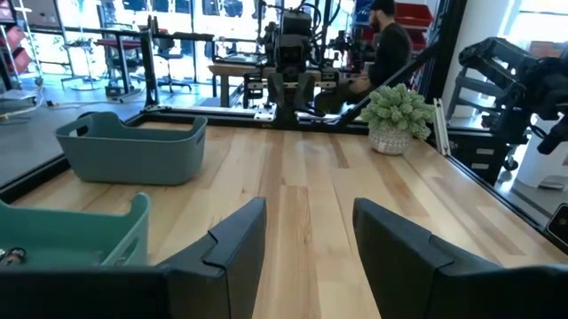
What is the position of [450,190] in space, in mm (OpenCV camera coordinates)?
(248, 42, 433)

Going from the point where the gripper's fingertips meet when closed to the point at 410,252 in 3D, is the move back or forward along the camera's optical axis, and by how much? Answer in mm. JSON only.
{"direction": "back", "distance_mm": 44}

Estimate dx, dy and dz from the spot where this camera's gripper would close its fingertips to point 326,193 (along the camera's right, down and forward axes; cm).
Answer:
(4.5, 2.5, 29.3)

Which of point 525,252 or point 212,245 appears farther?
point 525,252

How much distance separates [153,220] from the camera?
0.328 metres

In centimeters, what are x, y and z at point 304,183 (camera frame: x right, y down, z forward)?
(2.7, 3.2, 42.4)

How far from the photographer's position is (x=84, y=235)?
0.275 metres

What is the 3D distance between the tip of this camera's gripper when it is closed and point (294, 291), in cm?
17.5

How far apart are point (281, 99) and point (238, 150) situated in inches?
4.77

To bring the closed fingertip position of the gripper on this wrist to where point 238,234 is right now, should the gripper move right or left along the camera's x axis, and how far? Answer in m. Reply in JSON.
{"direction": "left", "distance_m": 0.023}

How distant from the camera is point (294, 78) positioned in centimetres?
52.1

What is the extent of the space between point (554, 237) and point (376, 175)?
22.6cm

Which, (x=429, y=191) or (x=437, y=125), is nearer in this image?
(x=429, y=191)

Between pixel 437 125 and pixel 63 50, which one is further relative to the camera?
pixel 63 50

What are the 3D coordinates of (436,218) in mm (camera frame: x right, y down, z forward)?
(192, 72, 368)

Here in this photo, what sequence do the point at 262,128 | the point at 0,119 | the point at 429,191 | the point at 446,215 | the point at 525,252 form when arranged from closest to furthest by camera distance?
the point at 525,252 → the point at 446,215 → the point at 429,191 → the point at 262,128 → the point at 0,119

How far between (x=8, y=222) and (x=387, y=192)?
43.3 cm

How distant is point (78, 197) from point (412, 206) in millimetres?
433

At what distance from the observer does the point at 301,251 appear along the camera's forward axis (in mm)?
301

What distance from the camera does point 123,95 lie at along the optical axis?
327.3 cm

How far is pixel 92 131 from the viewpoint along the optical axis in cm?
44.7

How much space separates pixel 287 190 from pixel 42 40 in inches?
158.12

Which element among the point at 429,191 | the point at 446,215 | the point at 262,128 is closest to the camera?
the point at 446,215

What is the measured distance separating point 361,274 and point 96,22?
3769 millimetres

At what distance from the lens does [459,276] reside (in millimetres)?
51

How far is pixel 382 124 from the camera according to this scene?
22.97 inches

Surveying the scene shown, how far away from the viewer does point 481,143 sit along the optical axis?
29.15 inches
